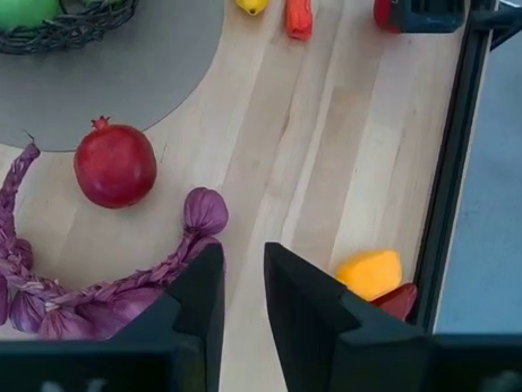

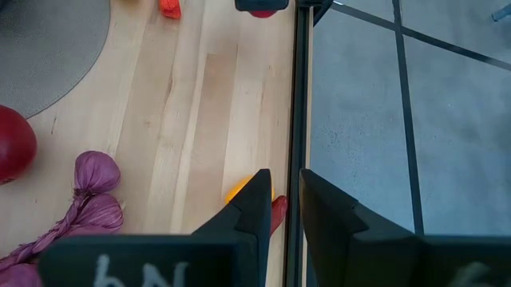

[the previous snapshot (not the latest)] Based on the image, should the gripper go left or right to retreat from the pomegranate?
right
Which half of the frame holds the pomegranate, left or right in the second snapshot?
left
